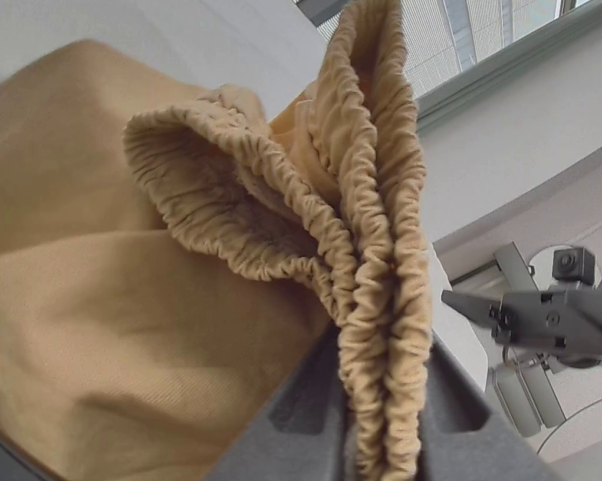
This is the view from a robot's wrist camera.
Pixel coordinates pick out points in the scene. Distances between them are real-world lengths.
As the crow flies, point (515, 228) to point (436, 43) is 1.6 m.
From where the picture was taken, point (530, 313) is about 0.2 m away.
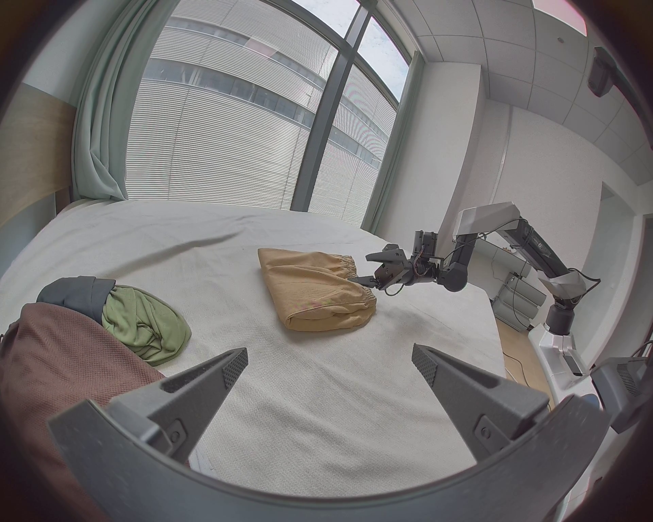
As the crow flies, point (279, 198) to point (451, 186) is 1.8 m.
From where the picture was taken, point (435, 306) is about 0.5 m away.
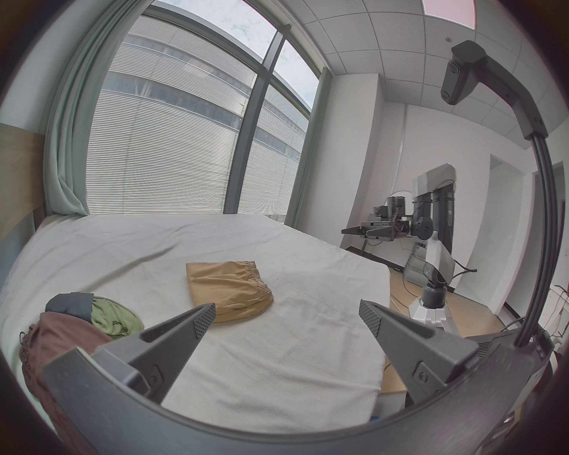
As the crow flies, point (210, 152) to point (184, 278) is 1.2 m.
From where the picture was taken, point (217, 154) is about 1.3 m away.
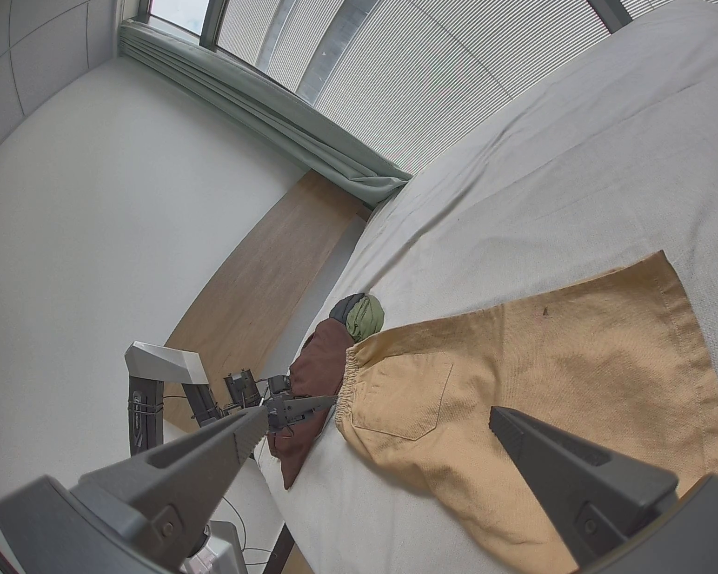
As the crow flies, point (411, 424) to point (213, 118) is 1.8 m.
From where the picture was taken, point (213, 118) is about 1.2 m away.
